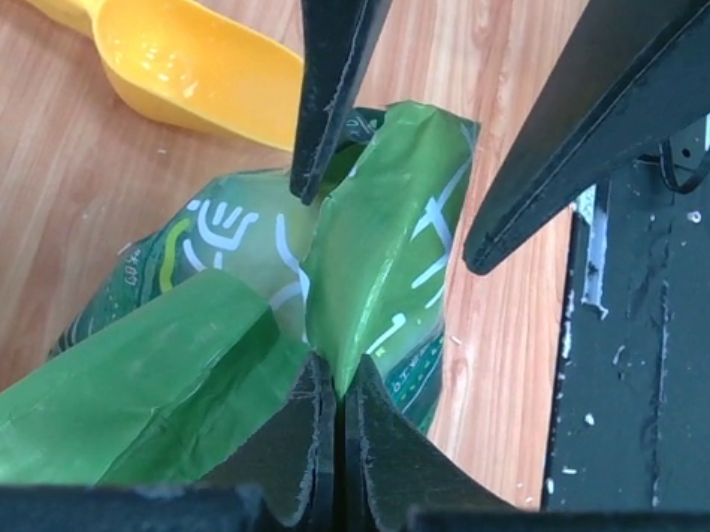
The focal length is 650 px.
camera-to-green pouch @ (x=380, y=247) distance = 126 millimeters
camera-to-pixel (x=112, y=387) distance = 128 millimeters
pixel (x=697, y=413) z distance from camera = 368 millimeters
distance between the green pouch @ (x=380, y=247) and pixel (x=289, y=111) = 193 millimeters
